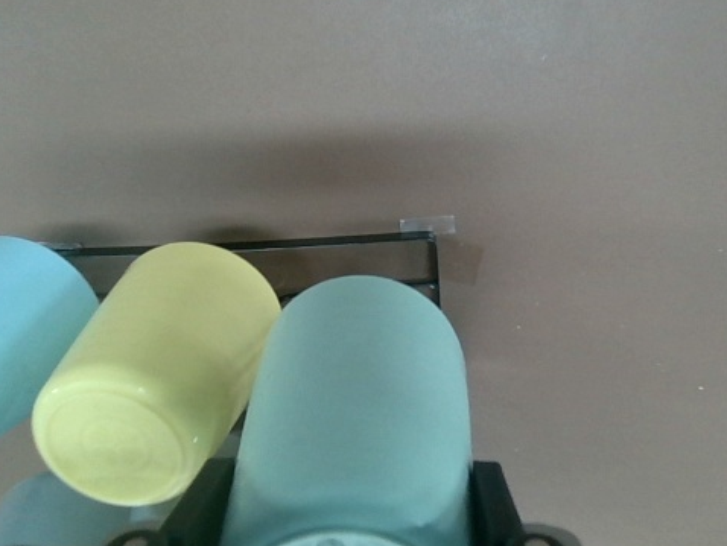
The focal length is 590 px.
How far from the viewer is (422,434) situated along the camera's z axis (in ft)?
0.453

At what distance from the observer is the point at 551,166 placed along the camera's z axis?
0.311m

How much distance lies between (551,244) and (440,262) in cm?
6.3

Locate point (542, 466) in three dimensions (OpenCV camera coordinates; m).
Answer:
(0.115, 0.125, 0.373)

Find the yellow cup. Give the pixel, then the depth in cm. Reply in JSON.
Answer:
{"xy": [157, 371], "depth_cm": 19.0}

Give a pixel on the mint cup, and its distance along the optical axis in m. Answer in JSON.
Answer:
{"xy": [355, 426], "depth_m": 0.134}

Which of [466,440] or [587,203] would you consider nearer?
[466,440]

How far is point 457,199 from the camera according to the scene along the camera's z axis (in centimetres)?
32.1

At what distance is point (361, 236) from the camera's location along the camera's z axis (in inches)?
13.02

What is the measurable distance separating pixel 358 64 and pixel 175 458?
207 millimetres

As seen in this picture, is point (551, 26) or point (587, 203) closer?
point (551, 26)

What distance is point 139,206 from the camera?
0.335 m

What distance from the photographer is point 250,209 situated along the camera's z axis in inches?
13.02

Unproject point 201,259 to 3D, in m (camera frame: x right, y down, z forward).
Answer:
(-0.065, -0.005, 0.240)

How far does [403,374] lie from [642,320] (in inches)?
9.35

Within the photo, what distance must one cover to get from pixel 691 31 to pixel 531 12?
3.19 inches

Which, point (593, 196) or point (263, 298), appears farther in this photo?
point (593, 196)

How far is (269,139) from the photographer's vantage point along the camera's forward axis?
0.317 metres

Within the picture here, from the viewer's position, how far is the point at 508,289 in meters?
0.335
